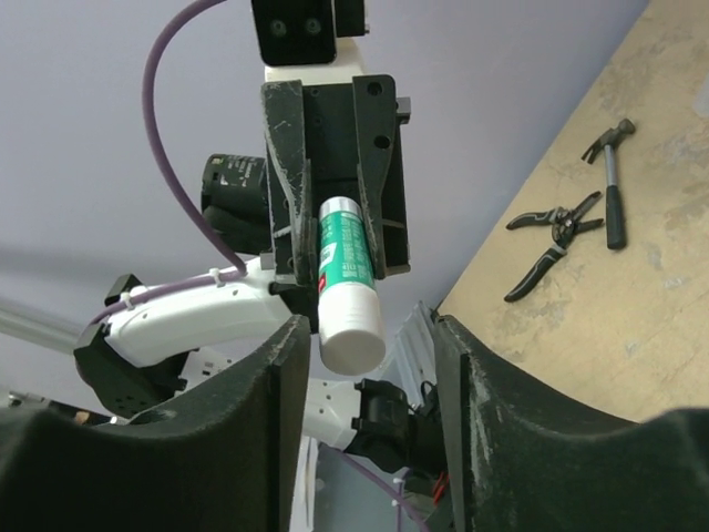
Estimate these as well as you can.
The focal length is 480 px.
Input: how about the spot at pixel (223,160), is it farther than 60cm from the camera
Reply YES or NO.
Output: NO
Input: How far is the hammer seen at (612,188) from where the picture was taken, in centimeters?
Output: Around 52.1cm.
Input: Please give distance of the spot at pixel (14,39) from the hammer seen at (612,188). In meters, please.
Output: Looks like 0.741m.
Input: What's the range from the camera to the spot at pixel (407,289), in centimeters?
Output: I'd estimate 83.2cm.
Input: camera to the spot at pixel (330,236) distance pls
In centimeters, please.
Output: About 17.9cm from the camera.
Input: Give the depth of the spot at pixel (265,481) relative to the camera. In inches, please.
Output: Close to 3.6in.
